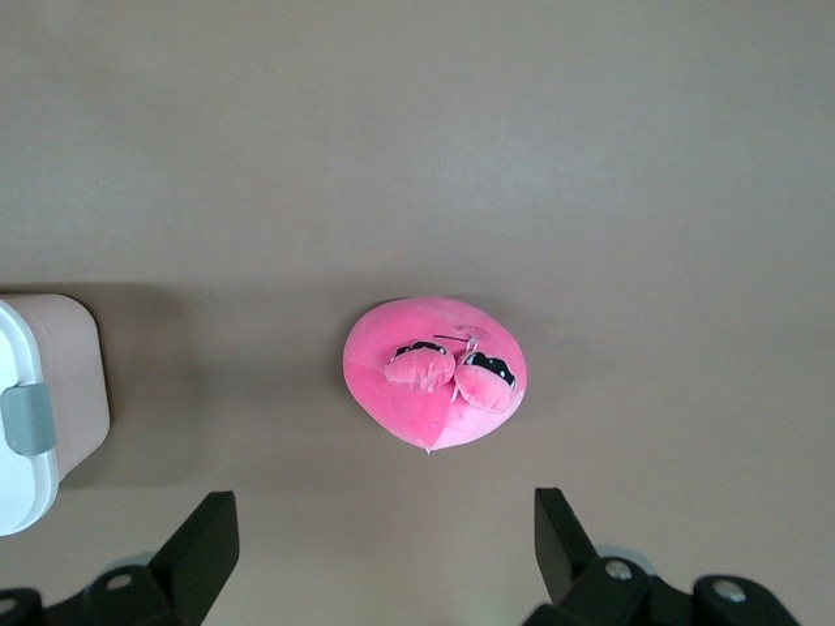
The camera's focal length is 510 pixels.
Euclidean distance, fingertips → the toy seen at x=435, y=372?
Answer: 24.0 centimeters
